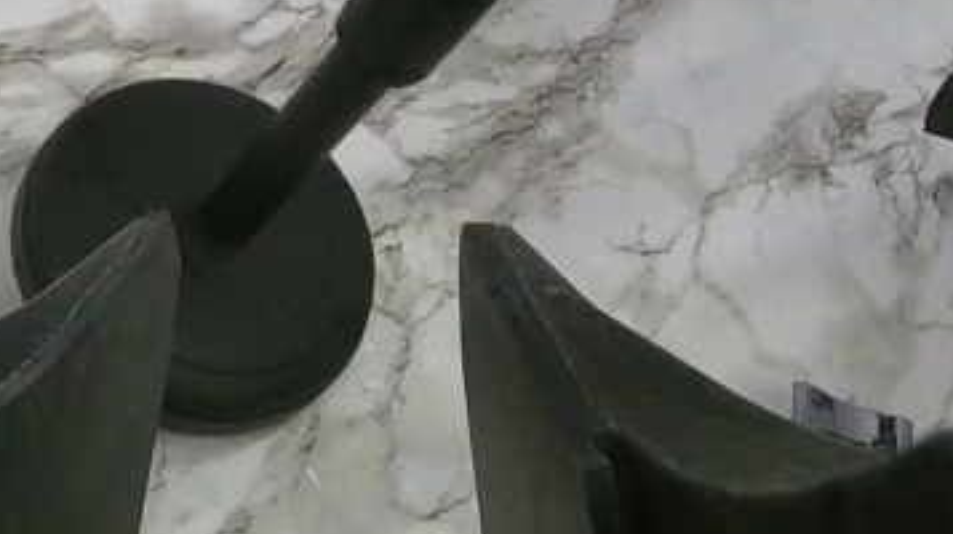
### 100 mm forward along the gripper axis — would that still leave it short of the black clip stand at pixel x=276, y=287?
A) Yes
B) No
B

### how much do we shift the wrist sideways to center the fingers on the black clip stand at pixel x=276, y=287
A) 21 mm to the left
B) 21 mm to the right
A

